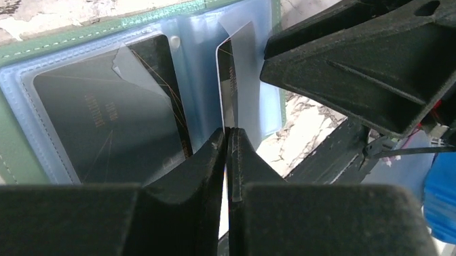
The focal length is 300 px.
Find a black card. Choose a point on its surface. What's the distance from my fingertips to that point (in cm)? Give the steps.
Where the fingertips would meet: at (227, 133), depth ~ 14.9 cm
Black card: at (110, 98), depth ~ 11.9 cm
Ahead = object depth - fingertip depth = 11.9 - 14.9 = -3.0 cm
Right of the fingertips ~ -4.6 cm
Down from the fingertips ~ -1.8 cm
Total distance = sqrt(ahead**2 + right**2 + down**2) = sqrt((-3.0)**2 + (-4.6)**2 + (-1.8)**2) = 5.8 cm
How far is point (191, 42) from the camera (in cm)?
14.0
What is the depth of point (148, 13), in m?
0.128
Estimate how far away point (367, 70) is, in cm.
14.1
